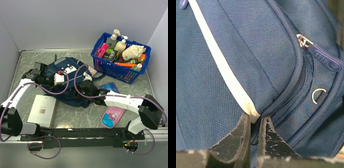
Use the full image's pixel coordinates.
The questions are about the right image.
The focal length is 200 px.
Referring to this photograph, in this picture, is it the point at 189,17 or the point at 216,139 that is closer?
the point at 216,139

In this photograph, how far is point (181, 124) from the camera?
0.186 meters

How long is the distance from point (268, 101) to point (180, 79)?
0.103 m

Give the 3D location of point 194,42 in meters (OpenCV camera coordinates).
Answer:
(-0.061, -0.038, 0.184)

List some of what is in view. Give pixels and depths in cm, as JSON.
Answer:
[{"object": "student bag", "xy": [233, 50], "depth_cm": 15.2}]

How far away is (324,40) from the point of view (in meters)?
0.162

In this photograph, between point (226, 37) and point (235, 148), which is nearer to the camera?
point (235, 148)

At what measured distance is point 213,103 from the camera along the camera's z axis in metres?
0.162

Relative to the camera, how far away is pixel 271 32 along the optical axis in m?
0.145

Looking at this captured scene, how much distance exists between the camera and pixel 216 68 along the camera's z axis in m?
0.162

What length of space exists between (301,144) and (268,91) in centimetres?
7.6

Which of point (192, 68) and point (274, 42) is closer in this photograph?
point (274, 42)

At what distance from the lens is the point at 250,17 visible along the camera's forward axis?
0.154 m

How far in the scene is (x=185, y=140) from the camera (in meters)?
0.181

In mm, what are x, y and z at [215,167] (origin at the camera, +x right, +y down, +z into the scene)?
(-9, 18, 40)

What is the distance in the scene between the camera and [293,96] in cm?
15.1

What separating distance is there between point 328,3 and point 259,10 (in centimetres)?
6.7

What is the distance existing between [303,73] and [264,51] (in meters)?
0.034
